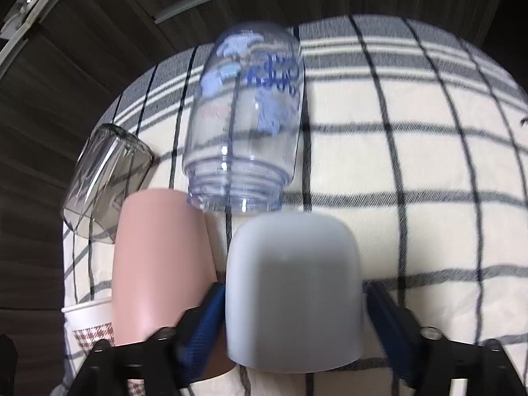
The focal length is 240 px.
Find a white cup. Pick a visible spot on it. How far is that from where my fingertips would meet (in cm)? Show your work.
Where the fingertips would meet: pixel (298, 289), depth ≈ 12.9 cm
White cup: pixel (293, 276), depth ≈ 8.6 cm
Ahead = object depth − fingertip depth = 8.6 − 12.9 = -4.3 cm
Right of the fingertips ≈ -0.2 cm
Down from the fingertips ≈ -1.7 cm
Total distance = √(ahead² + right² + down²) = √((-4.3)² + (-0.2)² + (-1.7)²) = 4.6 cm
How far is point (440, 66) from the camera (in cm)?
15.6
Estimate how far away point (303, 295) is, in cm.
8.4
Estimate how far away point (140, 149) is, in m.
0.17
